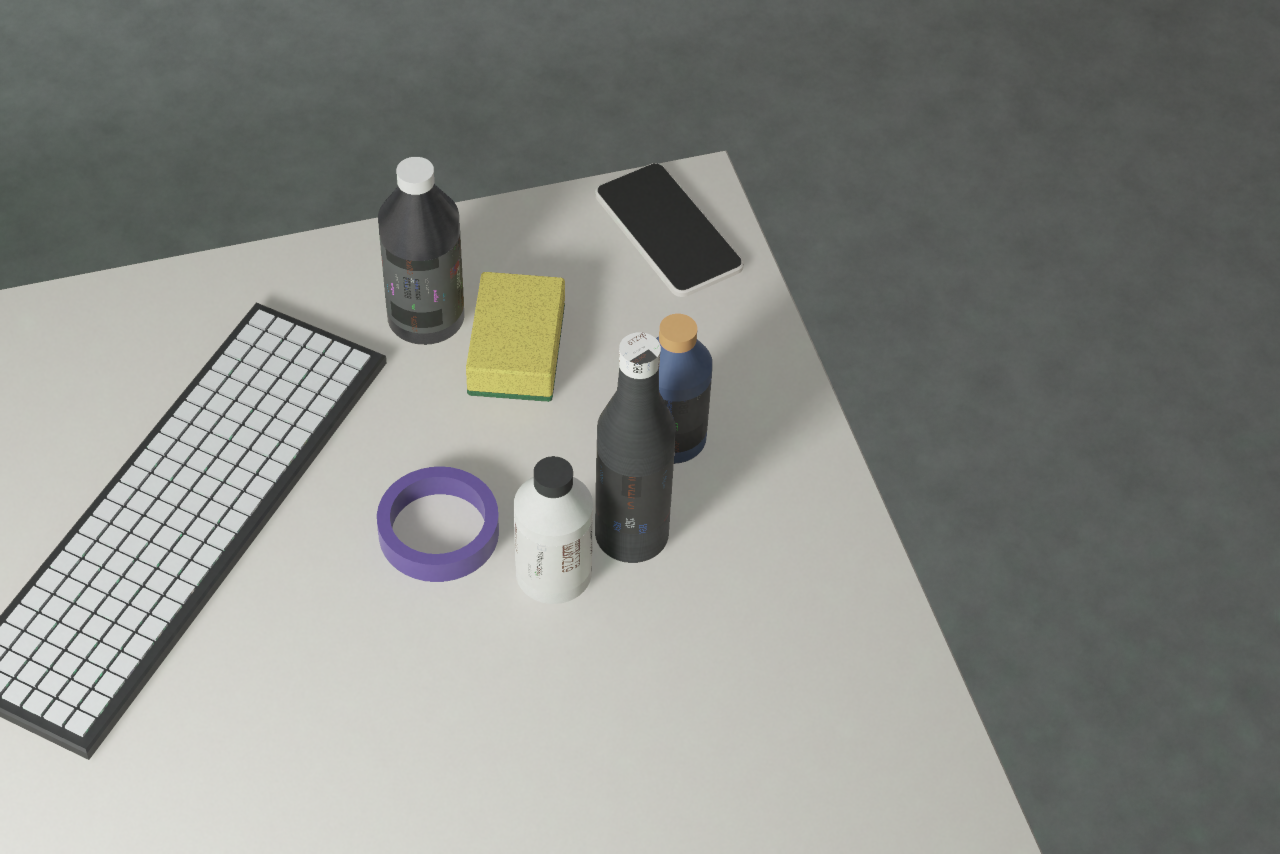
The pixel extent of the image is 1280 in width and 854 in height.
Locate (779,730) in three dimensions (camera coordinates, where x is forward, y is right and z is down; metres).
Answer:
(1.664, 0.106, 0.230)

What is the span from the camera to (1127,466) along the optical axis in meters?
2.723

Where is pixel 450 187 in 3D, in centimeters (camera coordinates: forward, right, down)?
(298.8, -25.8, -32.6)

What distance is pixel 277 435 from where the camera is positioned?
1803 millimetres

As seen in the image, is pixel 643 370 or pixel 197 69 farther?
pixel 197 69

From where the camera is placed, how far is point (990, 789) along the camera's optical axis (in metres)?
1.637

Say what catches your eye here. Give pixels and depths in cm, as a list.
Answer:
- bottle (553, 533): 165.6 cm

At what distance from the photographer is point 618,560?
1.756m

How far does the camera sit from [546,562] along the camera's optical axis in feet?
5.525

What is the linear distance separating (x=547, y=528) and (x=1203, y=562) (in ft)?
4.059

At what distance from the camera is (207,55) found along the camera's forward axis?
3.136 meters

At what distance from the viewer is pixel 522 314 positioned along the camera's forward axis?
6.124 feet

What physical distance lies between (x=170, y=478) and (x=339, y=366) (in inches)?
6.93

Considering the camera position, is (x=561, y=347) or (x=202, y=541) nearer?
(x=202, y=541)

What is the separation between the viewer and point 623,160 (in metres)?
3.029

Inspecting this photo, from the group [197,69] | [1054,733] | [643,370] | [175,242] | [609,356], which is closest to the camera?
[643,370]

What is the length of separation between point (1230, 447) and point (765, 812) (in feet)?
4.345

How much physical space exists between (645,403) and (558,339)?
270mm
